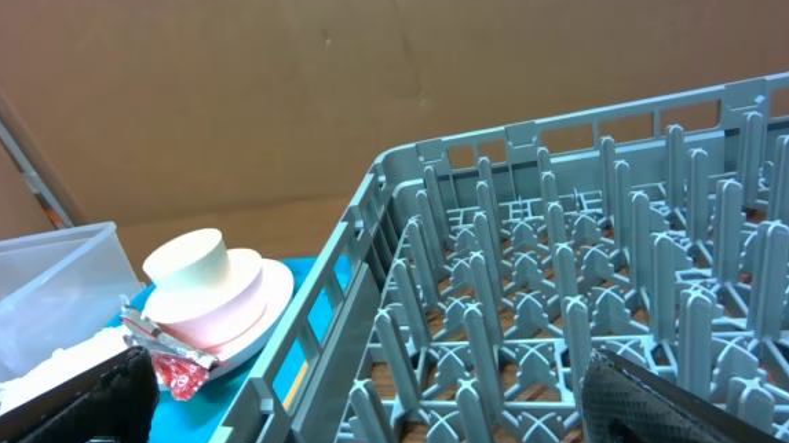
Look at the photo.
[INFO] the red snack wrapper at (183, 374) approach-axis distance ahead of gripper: 18.9 centimetres
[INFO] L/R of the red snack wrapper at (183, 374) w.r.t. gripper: left
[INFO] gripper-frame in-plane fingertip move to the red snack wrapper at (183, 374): 14.5 centimetres to the left; 19.2 centimetres down
